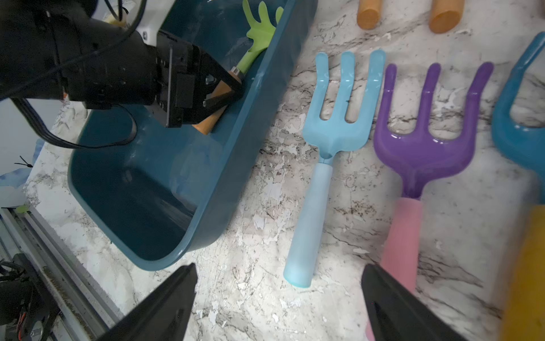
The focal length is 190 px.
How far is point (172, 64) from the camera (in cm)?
16.2
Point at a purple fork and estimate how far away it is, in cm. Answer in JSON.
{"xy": [424, 159], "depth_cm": 15.4}
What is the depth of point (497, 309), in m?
0.129
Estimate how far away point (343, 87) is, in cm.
20.2
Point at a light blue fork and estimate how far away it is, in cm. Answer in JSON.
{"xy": [335, 135], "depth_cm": 18.8}
